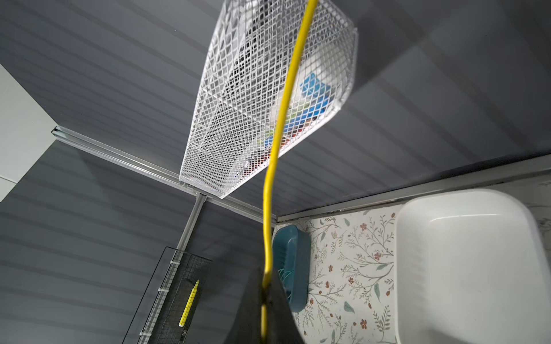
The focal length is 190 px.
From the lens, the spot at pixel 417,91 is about 260 mm away.
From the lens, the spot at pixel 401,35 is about 212 mm away.
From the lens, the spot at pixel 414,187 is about 432 mm away.
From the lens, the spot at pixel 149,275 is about 717 mm away.
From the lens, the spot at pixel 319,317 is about 508 mm away.
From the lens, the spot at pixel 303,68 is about 166 mm away.
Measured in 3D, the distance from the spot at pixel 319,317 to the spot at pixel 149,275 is 610 mm.
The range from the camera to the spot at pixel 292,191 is 670 mm.
